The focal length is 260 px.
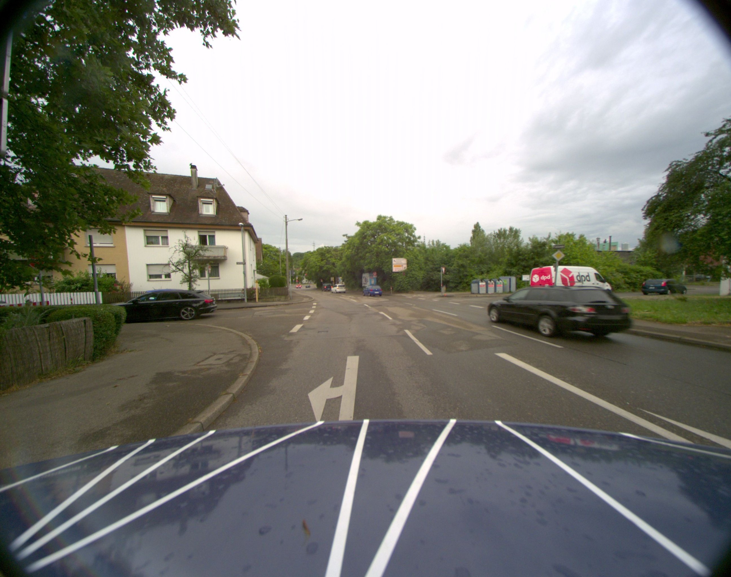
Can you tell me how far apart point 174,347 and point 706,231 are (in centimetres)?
1789

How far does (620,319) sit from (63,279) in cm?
1215

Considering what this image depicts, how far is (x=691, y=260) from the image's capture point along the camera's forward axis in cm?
1030

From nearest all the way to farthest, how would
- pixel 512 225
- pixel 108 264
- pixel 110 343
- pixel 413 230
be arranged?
pixel 110 343 < pixel 108 264 < pixel 413 230 < pixel 512 225

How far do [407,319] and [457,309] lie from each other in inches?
216

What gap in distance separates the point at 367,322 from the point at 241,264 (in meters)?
13.2

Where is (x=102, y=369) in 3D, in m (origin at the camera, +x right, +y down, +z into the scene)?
(-5.29, 1.56, 5.15)

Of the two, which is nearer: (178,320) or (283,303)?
(178,320)

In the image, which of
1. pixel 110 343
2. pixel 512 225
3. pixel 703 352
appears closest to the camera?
pixel 110 343

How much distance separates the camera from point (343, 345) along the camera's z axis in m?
7.29

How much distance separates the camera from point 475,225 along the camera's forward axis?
5565cm

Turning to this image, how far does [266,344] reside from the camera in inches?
302

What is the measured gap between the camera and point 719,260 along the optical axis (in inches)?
371

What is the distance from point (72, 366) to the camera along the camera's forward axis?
177 inches

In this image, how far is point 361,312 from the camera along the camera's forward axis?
1537 cm

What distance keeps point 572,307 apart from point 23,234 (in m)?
12.6

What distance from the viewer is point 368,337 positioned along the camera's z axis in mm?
8305

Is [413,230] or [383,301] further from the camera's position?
[413,230]

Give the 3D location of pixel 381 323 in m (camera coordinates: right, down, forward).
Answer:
(0.61, 1.38, 10.99)

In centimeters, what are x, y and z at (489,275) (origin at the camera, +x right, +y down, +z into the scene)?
(1735, -222, 3624)

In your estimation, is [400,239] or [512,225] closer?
[400,239]

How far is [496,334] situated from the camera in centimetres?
831

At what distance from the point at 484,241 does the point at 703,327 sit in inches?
1433
